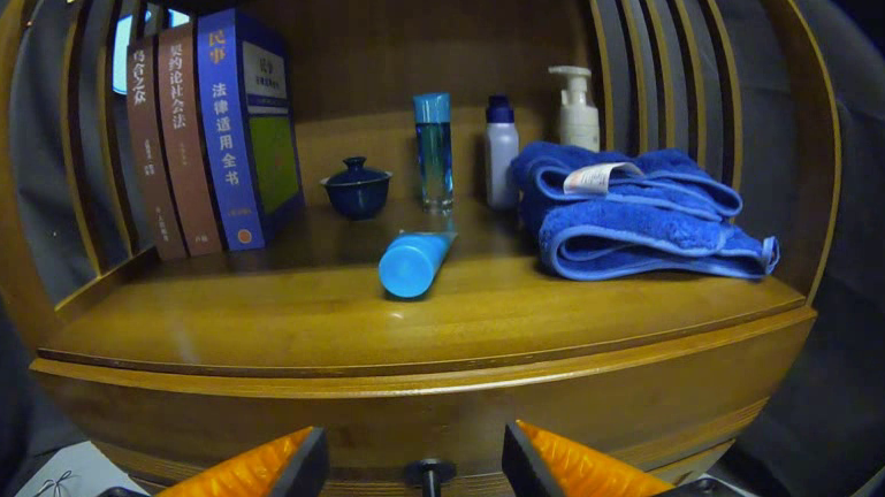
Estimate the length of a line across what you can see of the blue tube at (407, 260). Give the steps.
Physical size ≈ 3.0 cm
Edge pixels: (385, 250), (436, 273)
Size in the image = √((436 - 385)² + (273 - 250)²) = 56 px
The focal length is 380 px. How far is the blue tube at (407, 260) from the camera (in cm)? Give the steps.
Distance = focal length · physical size / size in the image = 380 · 3.0 / 56 = 20.4 cm
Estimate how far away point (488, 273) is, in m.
0.229
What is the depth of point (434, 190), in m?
0.374
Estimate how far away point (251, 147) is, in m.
0.302
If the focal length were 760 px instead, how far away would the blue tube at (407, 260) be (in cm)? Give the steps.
Distance = focal length · physical size / size in the image = 760 · 3.0 / 56 = 40.7 cm
